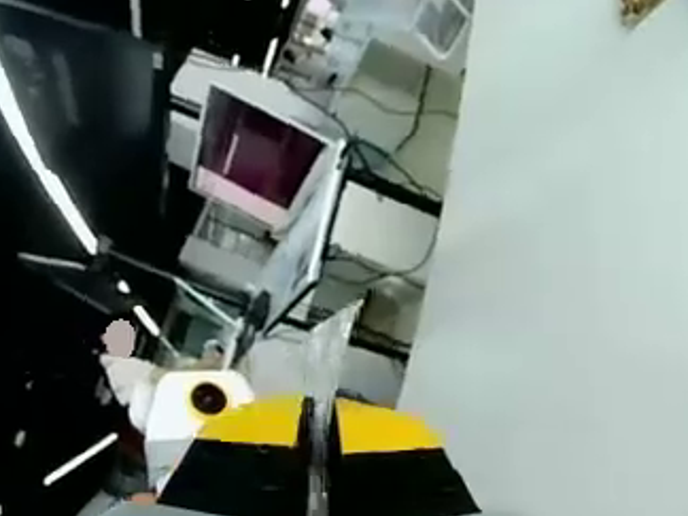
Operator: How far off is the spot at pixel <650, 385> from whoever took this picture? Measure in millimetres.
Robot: That's 184 mm.
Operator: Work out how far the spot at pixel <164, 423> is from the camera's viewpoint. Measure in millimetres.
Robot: About 227 mm from the camera.
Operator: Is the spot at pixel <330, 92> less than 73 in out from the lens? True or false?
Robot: False.
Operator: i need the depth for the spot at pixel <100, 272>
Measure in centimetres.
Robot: 147.3 cm from the camera.
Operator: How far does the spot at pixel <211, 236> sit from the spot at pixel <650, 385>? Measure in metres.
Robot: It's about 5.266 m.
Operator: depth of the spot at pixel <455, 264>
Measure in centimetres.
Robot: The camera is 46.9 cm from the spot at pixel <455, 264>.
